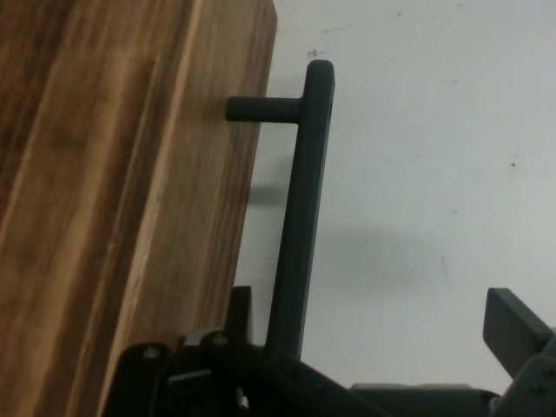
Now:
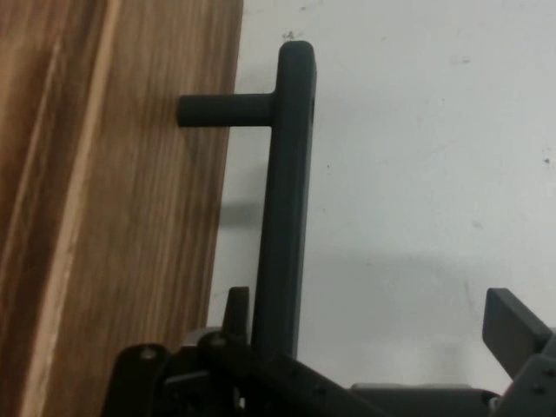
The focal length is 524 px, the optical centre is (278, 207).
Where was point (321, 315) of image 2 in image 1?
[326, 276]
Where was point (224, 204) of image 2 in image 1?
[253, 185]
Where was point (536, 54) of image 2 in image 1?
[512, 80]
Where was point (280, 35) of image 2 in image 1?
[306, 52]
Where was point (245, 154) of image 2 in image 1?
[272, 146]
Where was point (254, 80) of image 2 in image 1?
[283, 87]
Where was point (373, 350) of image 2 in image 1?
[365, 305]
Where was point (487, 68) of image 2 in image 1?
[472, 89]
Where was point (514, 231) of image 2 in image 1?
[483, 218]
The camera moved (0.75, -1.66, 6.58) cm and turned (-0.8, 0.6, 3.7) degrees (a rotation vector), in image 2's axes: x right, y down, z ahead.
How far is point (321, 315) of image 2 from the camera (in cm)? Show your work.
Same point in image 1: (326, 276)
Lens distortion: small
With the camera's turn undone = (326, 276) rotated by (0.8, -0.6, -3.7) degrees = (325, 265)
Parallax in y = 265 − 315 = -50 px
Pixels from centre = 265 − 207 = 58 px
Depth = (focal length × move down − pixels from centre × move ahead) ÷ parallax = (524 × (-1.66) − 58 × 6.58) ÷ (-50) = (-869.84 − 381.64) ÷ (-50) = -1251.48 ÷ (-50) = 25.0 cm
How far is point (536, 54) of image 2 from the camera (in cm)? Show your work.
Same point in image 1: (512, 80)
Lens distortion: small
With the camera's turn undone = (512, 80) rotated by (0.8, -0.6, -3.7) degrees = (497, 58)
Parallax in x = 497 − 536 = -39 px
Pixels from centre = 497 − 278 = 219 px
Depth = (focal length × move right − pixels from centre × move ahead) ÷ parallax = (524 × 0.75 − 219 × 6.58) ÷ (-39) = (393 − 1441.02) ÷ (-39) = -1048.02 ÷ (-39) = 26.9 cm
